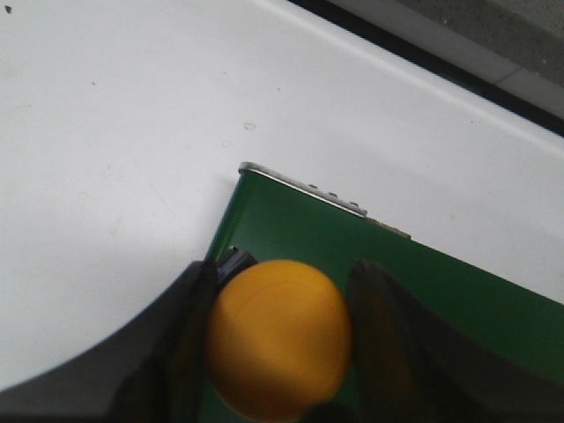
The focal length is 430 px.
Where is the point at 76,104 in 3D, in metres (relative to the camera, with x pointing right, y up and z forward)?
(-0.144, 0.061, 0.304)

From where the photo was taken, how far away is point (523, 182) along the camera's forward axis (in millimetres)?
377

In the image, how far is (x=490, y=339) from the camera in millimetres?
262

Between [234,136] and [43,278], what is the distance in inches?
6.24

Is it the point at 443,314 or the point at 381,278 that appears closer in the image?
the point at 381,278

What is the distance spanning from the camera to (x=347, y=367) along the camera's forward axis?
4.27 inches

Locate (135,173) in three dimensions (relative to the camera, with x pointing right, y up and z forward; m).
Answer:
(-0.103, 0.013, 0.303)

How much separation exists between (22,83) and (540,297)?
0.370 meters

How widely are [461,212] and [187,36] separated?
0.852 feet

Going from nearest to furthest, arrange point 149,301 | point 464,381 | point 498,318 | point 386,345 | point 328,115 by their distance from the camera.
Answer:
point 464,381
point 386,345
point 498,318
point 149,301
point 328,115

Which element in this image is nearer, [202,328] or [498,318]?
[202,328]

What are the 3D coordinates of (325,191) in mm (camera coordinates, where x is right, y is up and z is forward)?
(33, 0, 333)

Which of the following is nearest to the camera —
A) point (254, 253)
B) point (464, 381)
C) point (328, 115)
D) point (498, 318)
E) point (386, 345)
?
point (464, 381)

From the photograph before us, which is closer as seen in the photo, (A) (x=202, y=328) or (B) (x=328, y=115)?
(A) (x=202, y=328)

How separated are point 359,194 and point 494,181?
0.124 metres

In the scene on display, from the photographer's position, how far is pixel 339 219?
25.6 cm

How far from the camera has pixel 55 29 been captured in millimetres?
313

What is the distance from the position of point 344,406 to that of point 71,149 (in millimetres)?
285

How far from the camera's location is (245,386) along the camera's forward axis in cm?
10.3

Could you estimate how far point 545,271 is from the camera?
1.183 ft

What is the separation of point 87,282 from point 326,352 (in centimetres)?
22.4

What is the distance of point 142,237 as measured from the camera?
0.969 feet

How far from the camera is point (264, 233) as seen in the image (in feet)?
0.802
